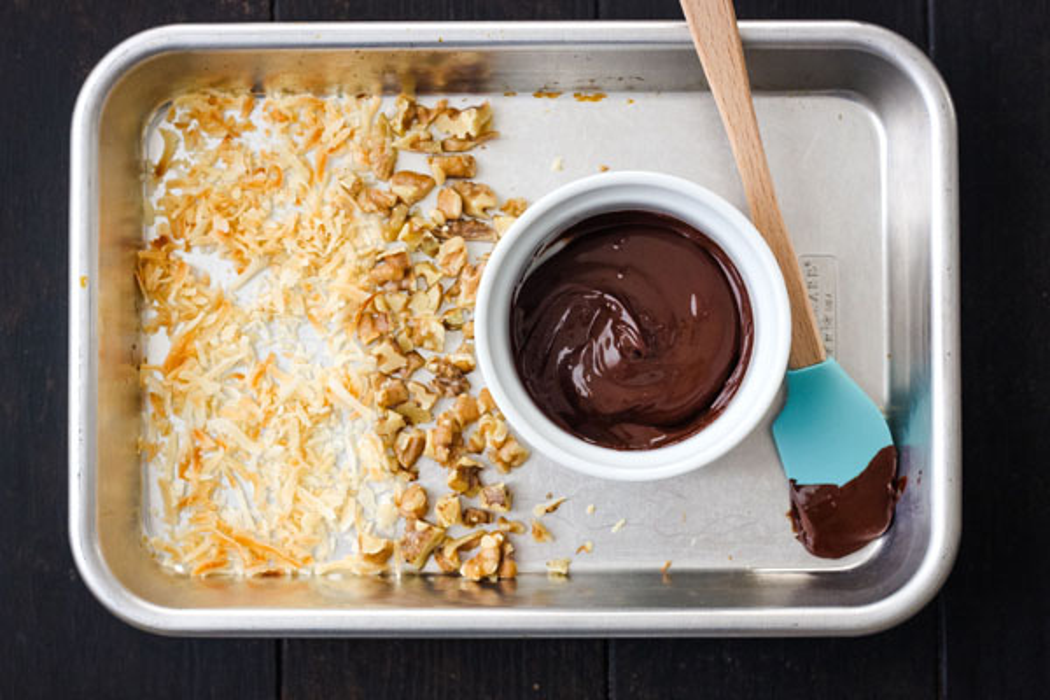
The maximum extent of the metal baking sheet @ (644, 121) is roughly twenty-five centimetres.
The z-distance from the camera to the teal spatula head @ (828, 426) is thirty-nine centimetres.
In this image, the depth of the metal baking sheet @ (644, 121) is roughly forty centimetres.
